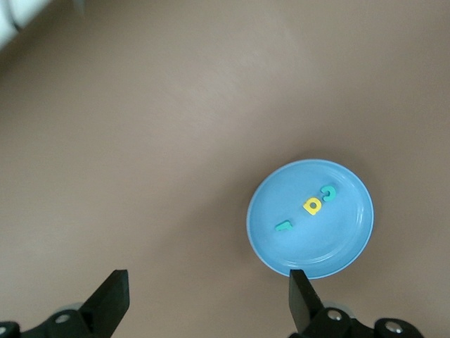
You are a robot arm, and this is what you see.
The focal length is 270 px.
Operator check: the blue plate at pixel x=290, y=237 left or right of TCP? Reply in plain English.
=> My answer: right.
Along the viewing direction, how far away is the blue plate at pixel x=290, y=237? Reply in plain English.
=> Roughly 455 mm.
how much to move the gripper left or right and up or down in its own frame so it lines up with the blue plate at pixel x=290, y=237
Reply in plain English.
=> Move the gripper 115 mm to the right and 72 mm down.
